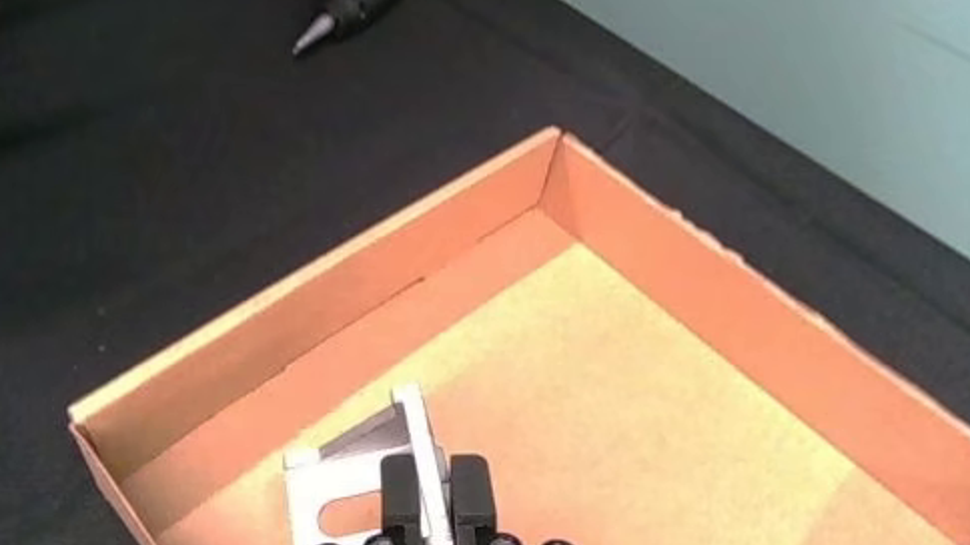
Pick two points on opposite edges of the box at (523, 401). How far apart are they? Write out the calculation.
Actual size ≈ 24.8 cm
Edge pixels: (106, 384), (959, 420)
Size in the image = √((959 − 106)² + (420 − 384)²) = 854 px
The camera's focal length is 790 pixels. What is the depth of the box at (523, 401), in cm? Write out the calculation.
Distance from the camera = focal length × actual size ÷ size in the image = 790 × 24.8 ÷ 854 = 22.9 cm
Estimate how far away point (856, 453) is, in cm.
26.0
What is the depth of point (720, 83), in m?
0.699
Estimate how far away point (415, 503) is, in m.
0.146
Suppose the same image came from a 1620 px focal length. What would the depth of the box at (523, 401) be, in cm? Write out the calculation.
Distance from the camera = focal length × actual size ÷ size in the image = 1620 × 24.8 ÷ 854 = 47.0 cm
